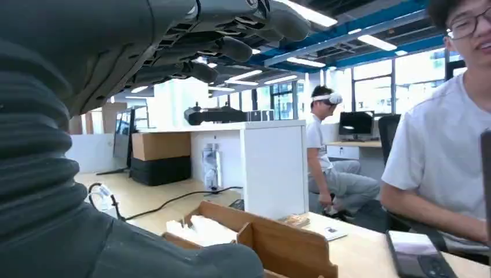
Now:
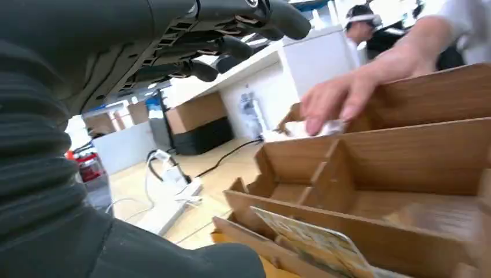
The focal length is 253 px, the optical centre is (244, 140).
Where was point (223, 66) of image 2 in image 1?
[194, 118]
